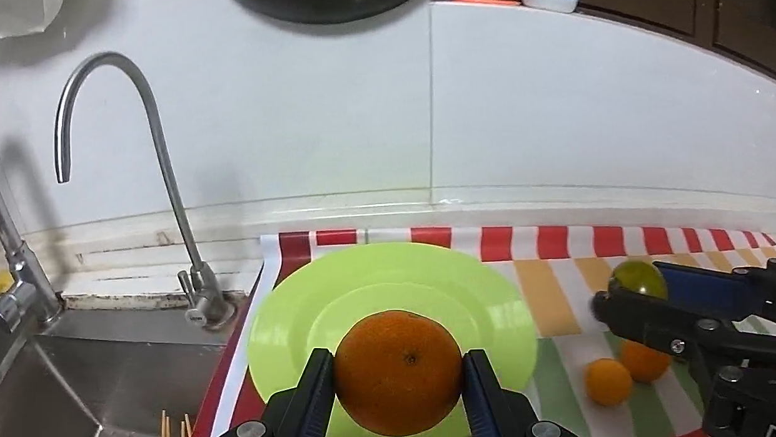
### narrower than 70 millimetres, the large orange at x=396, y=365?
[A] Yes
[B] No
A

### which of the green plate at x=313, y=309 and the green fruit at x=646, y=280 does the camera see from farther away
[A] the green fruit
[B] the green plate
B

